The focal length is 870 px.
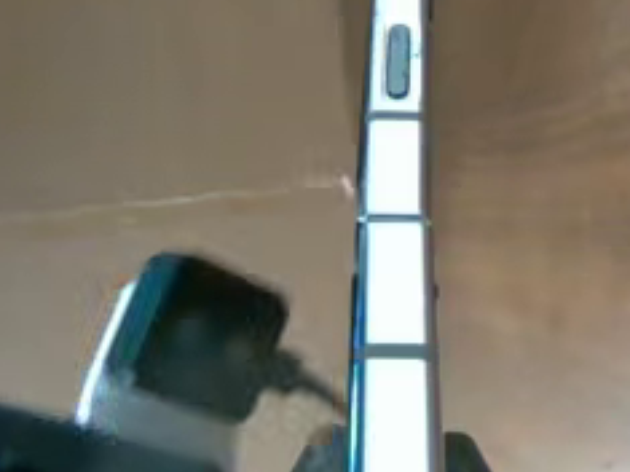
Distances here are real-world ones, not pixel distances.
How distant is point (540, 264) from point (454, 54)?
0.160 metres

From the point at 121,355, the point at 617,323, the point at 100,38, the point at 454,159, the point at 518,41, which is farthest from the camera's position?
the point at 100,38

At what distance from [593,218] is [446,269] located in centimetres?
23.4

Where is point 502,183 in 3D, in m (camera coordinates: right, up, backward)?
(0.111, 0.031, -0.504)

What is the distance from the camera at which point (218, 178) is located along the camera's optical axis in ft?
2.927

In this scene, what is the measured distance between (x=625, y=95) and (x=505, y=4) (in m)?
0.131

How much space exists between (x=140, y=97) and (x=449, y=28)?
41.3 centimetres

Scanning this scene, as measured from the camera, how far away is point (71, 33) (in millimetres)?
864

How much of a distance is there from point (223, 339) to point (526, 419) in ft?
0.960

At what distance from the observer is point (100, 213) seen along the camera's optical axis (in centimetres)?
87.6

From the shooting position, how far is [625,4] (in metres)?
0.343

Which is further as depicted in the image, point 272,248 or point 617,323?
point 272,248

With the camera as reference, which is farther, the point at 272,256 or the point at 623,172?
the point at 272,256

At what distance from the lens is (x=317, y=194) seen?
0.909m

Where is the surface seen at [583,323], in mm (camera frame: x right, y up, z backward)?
(134, -43, -426)

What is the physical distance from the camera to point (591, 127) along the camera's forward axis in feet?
1.271

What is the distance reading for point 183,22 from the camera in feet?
2.890

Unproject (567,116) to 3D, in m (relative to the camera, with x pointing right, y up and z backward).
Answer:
(0.123, 0.058, -0.410)

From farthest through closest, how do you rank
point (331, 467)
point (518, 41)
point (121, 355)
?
point (518, 41) > point (121, 355) > point (331, 467)

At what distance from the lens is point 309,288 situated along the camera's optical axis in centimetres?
91.2

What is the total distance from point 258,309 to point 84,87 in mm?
642

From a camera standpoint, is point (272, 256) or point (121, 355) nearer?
point (121, 355)

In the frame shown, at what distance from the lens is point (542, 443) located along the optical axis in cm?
49.8
